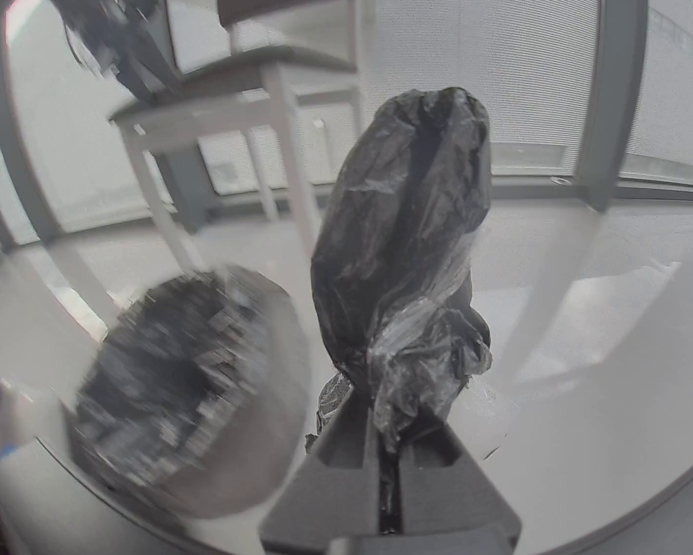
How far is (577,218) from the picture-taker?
1.998ft

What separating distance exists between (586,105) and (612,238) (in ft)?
1.572

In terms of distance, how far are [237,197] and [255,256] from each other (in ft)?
1.032

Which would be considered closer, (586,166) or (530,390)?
(530,390)

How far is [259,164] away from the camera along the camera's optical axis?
2.412 ft

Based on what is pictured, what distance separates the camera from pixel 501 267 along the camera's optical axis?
538mm

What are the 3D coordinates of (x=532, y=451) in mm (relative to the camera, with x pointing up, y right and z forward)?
(-257, 246, 259)

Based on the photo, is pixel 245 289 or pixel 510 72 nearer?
pixel 245 289

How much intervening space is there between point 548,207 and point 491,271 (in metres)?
0.452

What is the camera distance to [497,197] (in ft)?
2.474

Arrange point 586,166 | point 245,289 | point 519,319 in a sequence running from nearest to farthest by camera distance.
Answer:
point 245,289, point 519,319, point 586,166

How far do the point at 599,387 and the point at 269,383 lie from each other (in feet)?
1.605

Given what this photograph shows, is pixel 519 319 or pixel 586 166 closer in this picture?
pixel 519 319

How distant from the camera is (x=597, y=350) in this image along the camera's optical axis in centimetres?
32.1

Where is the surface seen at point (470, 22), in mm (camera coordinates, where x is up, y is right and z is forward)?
(718, 327, 433)

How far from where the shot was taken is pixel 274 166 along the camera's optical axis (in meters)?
0.807

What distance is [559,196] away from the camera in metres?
0.684

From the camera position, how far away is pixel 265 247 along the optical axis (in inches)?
30.16

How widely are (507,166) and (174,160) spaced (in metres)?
1.122

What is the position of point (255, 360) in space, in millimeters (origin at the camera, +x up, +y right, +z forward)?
(-64, -71, 192)

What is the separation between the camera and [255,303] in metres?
0.234

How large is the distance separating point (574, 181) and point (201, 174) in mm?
1410

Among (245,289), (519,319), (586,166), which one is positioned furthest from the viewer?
(586,166)
